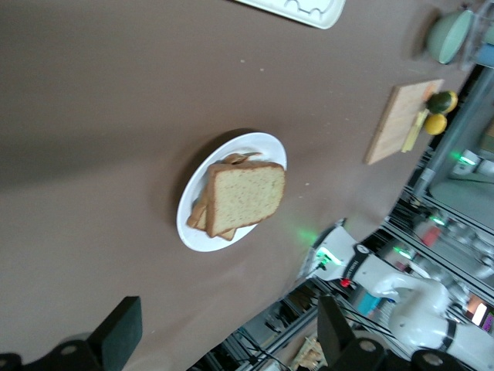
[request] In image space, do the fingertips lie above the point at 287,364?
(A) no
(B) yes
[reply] B
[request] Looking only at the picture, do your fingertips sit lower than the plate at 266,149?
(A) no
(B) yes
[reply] B
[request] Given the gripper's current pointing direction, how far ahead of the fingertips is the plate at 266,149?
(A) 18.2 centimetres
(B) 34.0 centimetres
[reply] B
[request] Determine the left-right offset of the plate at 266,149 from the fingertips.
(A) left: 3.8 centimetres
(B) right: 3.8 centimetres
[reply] B
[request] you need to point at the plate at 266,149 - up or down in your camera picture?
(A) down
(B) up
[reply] B
